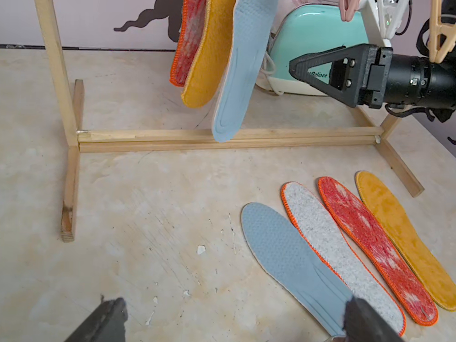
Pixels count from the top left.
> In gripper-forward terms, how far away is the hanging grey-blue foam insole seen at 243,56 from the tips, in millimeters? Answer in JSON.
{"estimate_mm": 309}
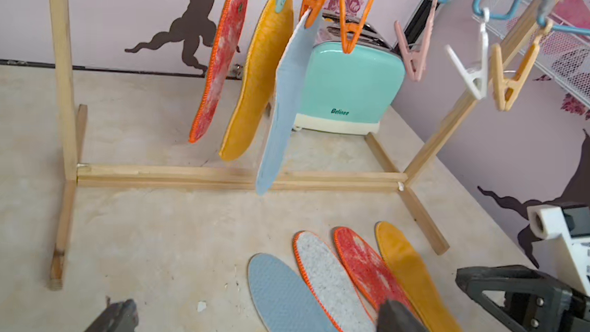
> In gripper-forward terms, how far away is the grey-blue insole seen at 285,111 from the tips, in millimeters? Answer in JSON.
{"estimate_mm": 329}
